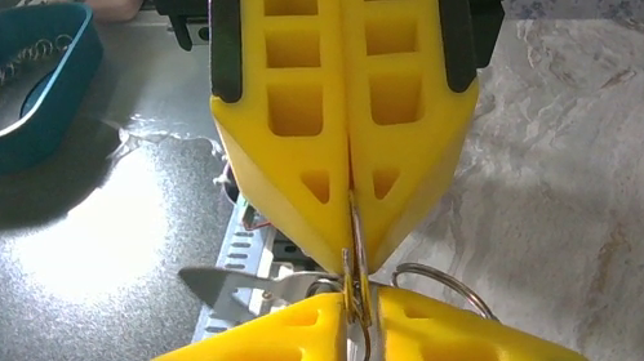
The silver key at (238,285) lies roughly 355 mm from the fingertips.
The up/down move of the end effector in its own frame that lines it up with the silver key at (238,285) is 228 mm down.
